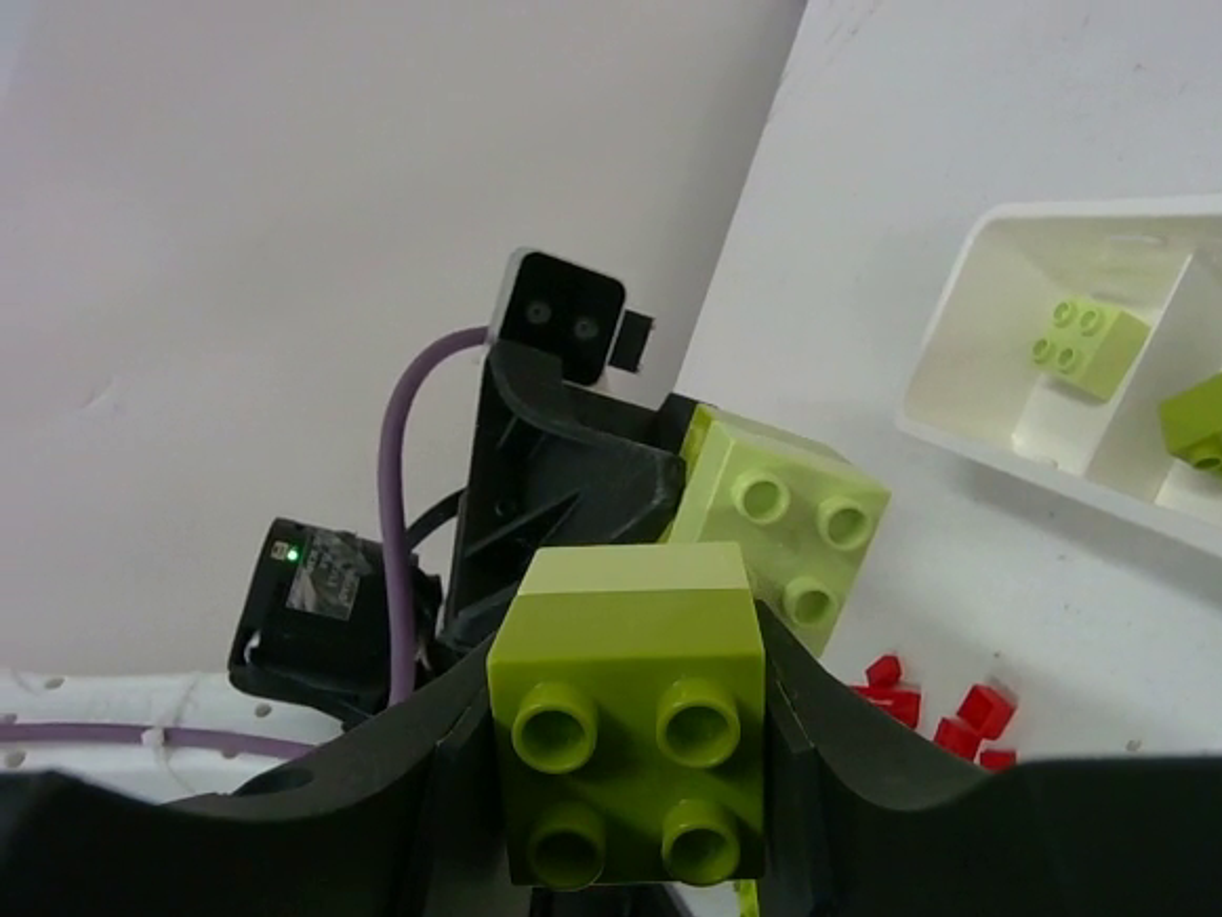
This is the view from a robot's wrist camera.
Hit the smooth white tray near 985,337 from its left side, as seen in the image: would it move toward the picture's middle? No
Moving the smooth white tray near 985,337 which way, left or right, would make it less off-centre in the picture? Left
